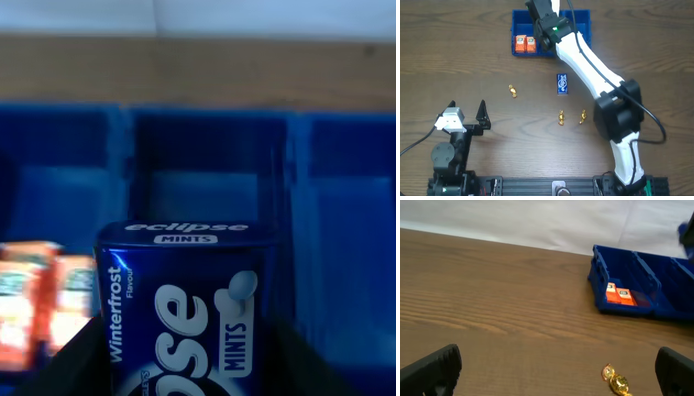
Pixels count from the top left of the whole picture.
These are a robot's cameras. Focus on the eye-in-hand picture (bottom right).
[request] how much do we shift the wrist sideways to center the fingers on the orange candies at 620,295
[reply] Right 11.2 centimeters
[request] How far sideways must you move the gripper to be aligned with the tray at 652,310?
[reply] Right 16.6 centimeters
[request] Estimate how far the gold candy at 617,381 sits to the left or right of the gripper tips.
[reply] Right 7.5 centimeters
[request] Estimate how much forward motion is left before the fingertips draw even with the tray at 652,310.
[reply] 25.3 centimeters
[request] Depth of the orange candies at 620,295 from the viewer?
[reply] 39.9 centimeters
